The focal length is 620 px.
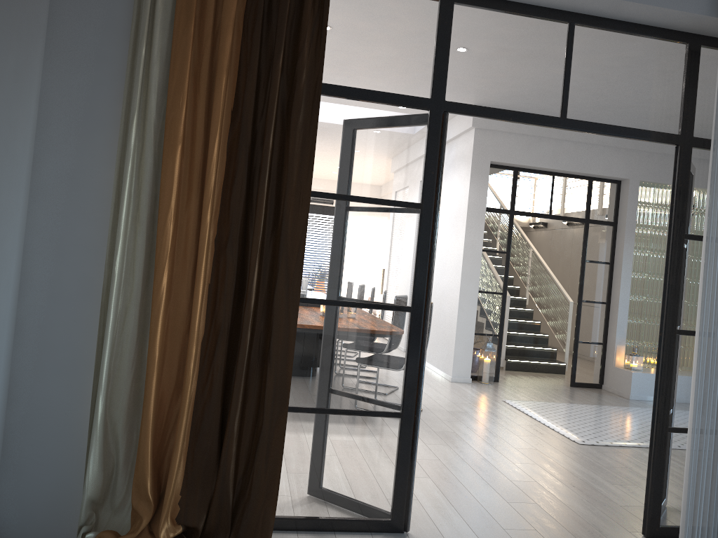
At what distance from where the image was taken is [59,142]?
8.49 feet

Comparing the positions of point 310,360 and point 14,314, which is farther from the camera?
point 310,360

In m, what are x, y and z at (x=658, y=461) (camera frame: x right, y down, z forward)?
(1.58, 1.11, 3.29)

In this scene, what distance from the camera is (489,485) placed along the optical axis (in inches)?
153

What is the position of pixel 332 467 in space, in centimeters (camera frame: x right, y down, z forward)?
(-13, 104, 300)

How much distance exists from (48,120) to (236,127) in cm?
77

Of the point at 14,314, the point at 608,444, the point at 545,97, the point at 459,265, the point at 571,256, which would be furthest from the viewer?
the point at 571,256

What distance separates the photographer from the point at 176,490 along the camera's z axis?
8.34 feet

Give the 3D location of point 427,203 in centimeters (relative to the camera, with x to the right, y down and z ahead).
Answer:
(34, -24, 308)

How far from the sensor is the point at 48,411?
8.46ft

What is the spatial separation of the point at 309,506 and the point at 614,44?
2.82 m

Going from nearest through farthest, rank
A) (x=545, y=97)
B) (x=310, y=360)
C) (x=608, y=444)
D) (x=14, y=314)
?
1. (x=14, y=314)
2. (x=310, y=360)
3. (x=545, y=97)
4. (x=608, y=444)

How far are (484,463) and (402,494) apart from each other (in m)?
1.46

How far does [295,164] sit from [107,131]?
0.81m

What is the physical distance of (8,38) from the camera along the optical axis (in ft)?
7.26

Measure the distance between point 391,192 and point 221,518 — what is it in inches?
64.6

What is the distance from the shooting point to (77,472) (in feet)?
8.52

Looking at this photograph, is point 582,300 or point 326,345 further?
point 582,300

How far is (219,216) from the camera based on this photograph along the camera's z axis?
2631mm

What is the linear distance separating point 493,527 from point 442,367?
4.62 meters

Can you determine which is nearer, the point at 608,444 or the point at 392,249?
the point at 392,249

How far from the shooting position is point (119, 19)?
104 inches

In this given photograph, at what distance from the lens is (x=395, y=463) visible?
120 inches
